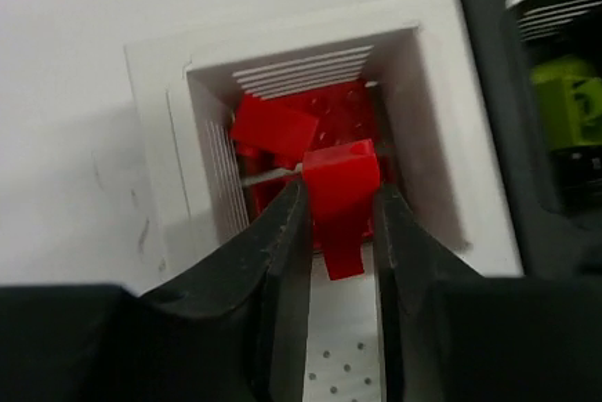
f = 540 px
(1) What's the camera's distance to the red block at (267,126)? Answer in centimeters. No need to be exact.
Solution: 22
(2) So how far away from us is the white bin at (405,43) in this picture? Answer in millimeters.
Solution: 190
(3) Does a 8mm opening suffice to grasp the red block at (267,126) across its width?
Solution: No
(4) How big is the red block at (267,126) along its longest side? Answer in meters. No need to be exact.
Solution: 0.03
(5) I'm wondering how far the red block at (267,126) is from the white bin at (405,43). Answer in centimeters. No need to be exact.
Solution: 7
